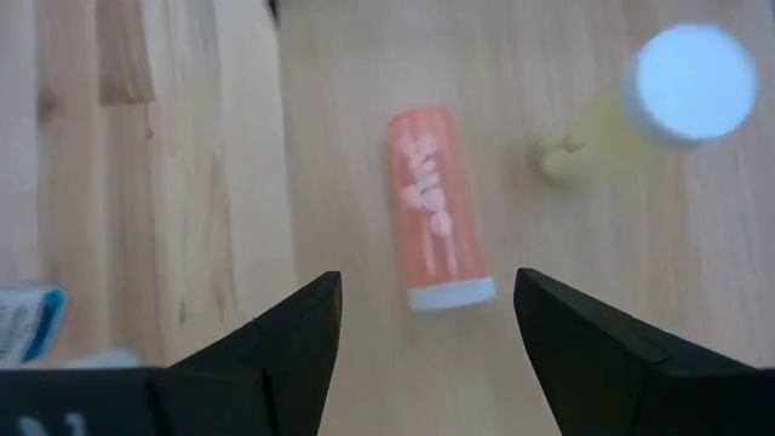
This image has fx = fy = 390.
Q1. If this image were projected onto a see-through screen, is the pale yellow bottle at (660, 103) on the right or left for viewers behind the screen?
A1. Left.

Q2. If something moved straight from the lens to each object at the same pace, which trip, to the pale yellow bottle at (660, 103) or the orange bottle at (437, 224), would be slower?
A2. The orange bottle.

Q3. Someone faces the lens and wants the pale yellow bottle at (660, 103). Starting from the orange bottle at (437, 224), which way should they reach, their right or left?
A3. Left.

